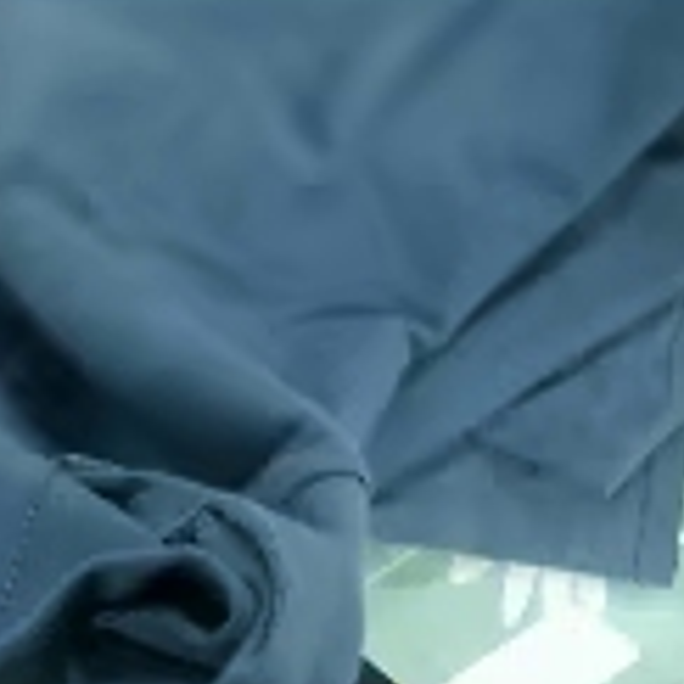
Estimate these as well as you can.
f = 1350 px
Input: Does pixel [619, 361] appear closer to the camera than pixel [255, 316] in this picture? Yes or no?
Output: No.
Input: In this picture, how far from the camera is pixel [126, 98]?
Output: The camera is 38.3 cm from pixel [126, 98].
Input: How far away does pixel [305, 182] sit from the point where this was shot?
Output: Close to 41.6 cm.
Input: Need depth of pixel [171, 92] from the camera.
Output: Around 39.2 cm.
